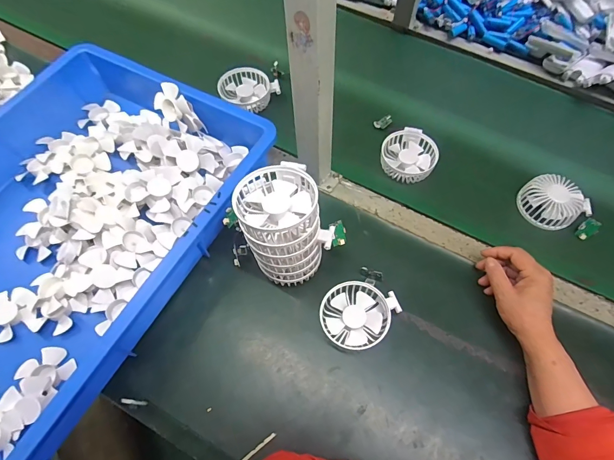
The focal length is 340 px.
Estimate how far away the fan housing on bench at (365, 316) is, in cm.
45.5
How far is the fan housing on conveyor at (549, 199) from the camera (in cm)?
53.7
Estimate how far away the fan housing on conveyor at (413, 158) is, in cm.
56.1
